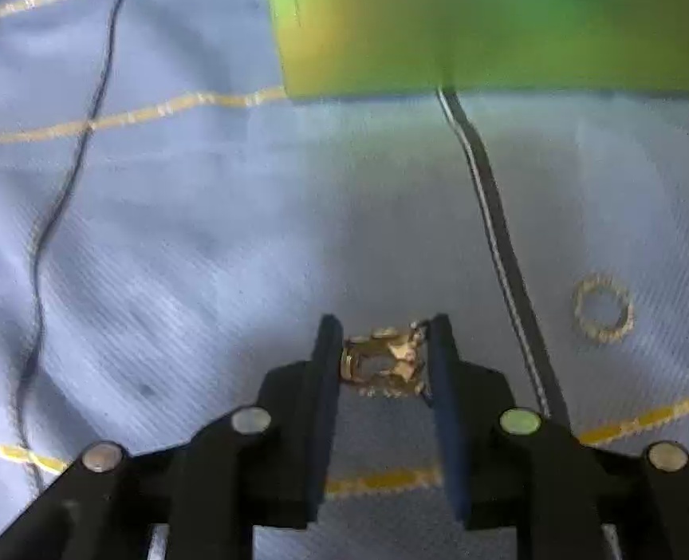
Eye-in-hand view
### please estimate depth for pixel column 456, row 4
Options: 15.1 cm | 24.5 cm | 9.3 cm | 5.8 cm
15.1 cm

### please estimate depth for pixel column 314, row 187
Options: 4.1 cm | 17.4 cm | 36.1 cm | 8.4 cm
17.4 cm

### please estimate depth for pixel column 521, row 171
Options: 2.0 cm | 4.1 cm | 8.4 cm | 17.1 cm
17.1 cm

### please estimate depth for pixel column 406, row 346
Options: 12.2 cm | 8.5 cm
12.2 cm

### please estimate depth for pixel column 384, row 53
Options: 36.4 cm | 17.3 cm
17.3 cm

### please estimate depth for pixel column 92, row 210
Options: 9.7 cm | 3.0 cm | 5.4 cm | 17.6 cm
17.6 cm

